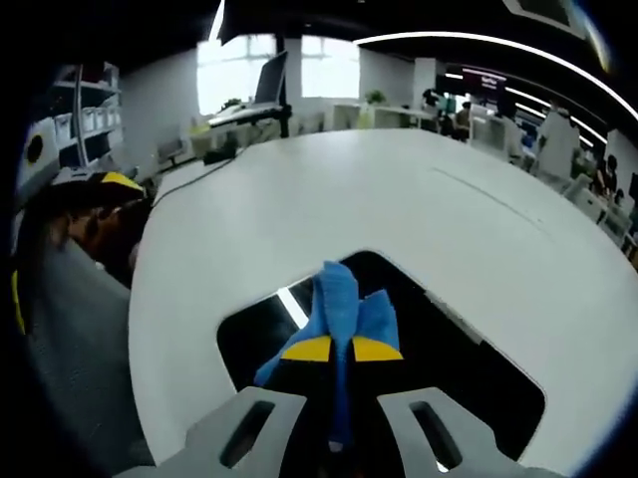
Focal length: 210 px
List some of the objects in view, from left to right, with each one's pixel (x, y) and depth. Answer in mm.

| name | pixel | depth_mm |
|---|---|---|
| white chair | [170, 144] | 2624 |
| black monitor | [272, 74] | 607 |
| white chair | [312, 123] | 4450 |
| green potted plant | [376, 97] | 3489 |
| black tablet | [451, 357] | 112 |
| white chair | [486, 131] | 1378 |

